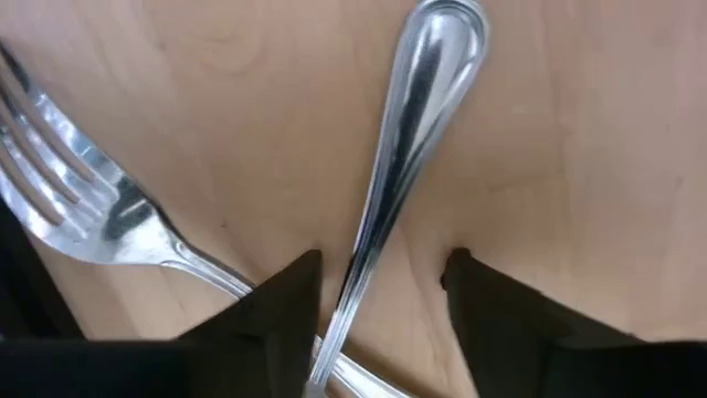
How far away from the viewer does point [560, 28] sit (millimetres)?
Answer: 81 millimetres
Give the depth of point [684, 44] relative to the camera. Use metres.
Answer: 0.082 metres
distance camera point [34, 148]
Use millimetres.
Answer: 92 millimetres
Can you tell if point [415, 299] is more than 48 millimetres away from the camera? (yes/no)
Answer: yes
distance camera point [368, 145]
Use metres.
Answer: 0.092 metres
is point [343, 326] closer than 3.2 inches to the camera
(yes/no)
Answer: no
